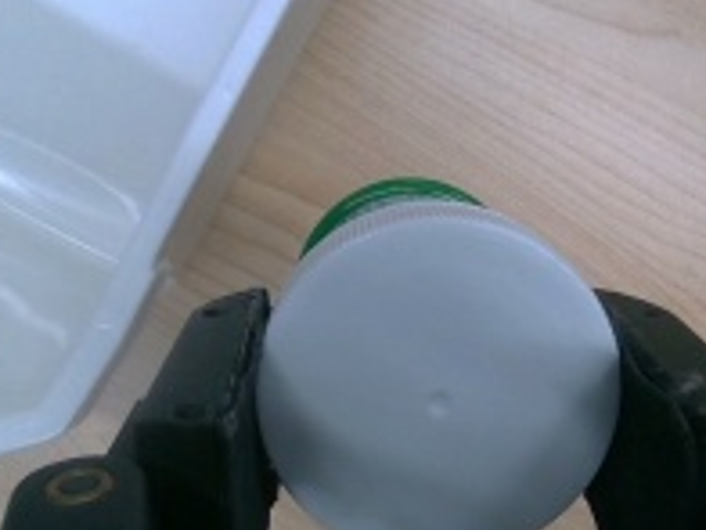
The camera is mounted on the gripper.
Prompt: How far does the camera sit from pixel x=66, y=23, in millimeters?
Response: 265 millimeters

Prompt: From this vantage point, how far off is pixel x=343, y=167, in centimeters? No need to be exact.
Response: 27 centimeters

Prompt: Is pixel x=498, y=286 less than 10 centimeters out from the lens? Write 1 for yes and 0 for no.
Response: 1

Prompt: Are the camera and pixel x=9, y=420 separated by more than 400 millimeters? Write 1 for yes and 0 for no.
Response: 0

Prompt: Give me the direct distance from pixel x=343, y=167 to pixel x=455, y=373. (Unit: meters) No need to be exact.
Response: 0.19 meters

